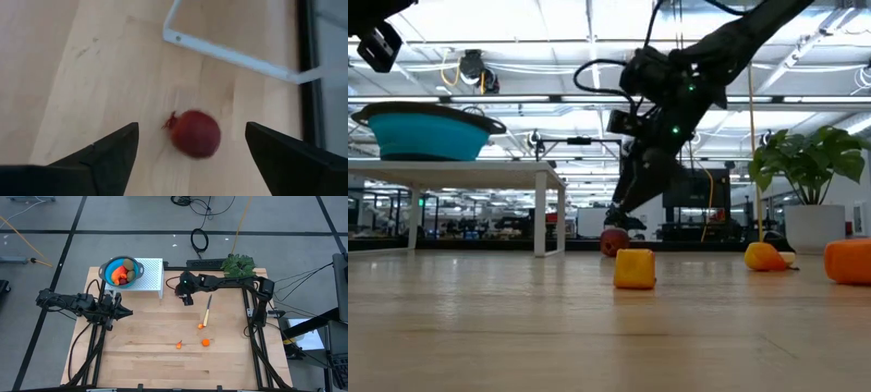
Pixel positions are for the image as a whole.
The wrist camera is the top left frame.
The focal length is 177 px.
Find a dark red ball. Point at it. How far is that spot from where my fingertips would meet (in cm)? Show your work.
Where the fingertips would meet: at (191, 129), depth: about 10.9 cm
Dark red ball: at (196, 133), depth: about 14.6 cm
Ahead = object depth - fingertip depth = 14.6 - 10.9 = 3.7 cm
Right of the fingertips: about 0.7 cm
Down from the fingertips: about 1.0 cm
Total distance = sqrt(ahead^2 + right^2 + down^2) = sqrt(3.7^2 + 0.7^2 + 1.0^2) = 3.9 cm
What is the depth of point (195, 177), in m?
0.178
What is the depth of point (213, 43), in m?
0.218
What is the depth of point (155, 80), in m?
0.185
